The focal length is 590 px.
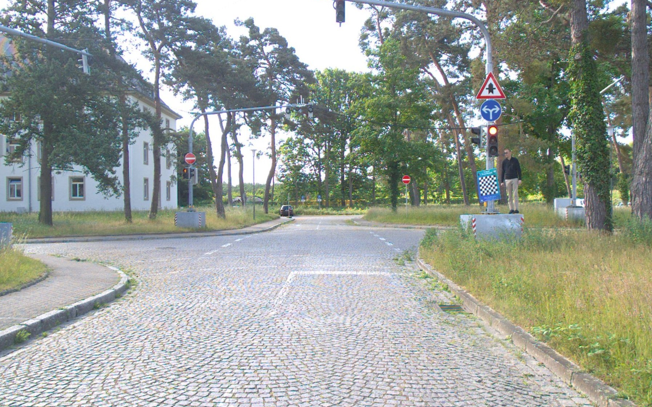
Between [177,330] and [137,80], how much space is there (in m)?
29.2

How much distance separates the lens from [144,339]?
22.5 feet

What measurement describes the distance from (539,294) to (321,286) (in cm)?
416

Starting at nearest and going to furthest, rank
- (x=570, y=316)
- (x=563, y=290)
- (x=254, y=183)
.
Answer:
1. (x=570, y=316)
2. (x=563, y=290)
3. (x=254, y=183)

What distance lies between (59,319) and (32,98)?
25.0 metres

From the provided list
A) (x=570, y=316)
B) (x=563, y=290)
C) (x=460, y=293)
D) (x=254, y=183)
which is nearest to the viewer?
(x=570, y=316)

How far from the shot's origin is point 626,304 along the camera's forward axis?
5.64 m

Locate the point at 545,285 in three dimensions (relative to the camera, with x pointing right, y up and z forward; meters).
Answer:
(2.95, -1.06, 7.85)

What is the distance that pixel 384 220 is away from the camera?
147 feet

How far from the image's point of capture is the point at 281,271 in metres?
13.5

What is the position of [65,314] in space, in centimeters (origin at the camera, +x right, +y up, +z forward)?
(-372, -151, 845)

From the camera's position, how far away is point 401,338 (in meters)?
6.78

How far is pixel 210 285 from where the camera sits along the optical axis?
1153 centimetres

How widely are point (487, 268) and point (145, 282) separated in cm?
716

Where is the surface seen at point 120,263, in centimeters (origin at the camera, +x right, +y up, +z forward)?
(-605, -170, 1741)

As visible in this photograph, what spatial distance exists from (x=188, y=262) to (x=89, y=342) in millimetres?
9857

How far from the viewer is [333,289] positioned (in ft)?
34.4

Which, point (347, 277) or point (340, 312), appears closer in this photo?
point (340, 312)

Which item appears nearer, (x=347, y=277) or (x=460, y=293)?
(x=460, y=293)

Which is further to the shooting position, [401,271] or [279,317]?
[401,271]

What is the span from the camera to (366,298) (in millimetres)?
9534

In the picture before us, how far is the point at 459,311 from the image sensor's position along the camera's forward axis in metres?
9.15

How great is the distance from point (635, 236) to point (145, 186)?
54.5 metres
